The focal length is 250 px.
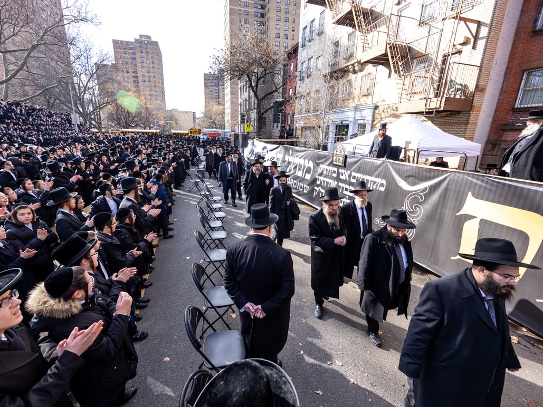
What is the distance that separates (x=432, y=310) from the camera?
86.1 inches

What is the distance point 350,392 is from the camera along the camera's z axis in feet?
10.1

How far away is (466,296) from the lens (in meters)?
2.11

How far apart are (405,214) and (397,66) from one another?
1633cm

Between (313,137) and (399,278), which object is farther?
(313,137)

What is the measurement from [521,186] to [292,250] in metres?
4.65

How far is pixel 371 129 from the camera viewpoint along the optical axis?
18.5m

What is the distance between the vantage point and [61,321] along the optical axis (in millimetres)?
2001

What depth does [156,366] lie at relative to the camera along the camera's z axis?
10.9 ft

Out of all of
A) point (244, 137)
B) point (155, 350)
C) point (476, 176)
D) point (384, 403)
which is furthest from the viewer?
point (244, 137)

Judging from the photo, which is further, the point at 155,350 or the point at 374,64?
the point at 374,64

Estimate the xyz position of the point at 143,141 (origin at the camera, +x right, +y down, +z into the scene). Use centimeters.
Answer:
(-1456, -714, 2770)

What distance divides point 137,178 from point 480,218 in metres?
7.26

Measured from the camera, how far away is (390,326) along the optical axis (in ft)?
13.8

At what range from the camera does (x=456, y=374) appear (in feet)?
7.07

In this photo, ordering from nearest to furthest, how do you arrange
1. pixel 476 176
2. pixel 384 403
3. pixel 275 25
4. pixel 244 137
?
1. pixel 384 403
2. pixel 476 176
3. pixel 244 137
4. pixel 275 25

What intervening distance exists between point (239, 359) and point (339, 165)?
263 inches

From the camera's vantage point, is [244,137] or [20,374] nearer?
[20,374]

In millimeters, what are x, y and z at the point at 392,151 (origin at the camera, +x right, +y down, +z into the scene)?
(4227, -1846, 8693)

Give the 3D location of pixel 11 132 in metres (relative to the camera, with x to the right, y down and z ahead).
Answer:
(-23.92, -6.59, 22.12)

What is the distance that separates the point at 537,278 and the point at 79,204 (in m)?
8.82

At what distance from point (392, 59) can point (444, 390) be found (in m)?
17.8

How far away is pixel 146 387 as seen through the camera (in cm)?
304
